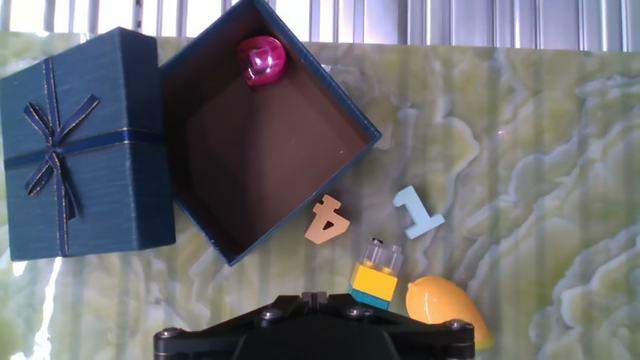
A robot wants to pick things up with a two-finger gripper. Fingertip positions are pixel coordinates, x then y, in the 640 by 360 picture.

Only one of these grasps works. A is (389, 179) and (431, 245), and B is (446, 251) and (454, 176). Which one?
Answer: A

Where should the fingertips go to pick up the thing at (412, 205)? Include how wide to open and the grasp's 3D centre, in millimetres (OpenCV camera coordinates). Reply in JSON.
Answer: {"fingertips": [[413, 250], [414, 175]], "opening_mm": 64, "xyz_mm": [77, 32, 387]}

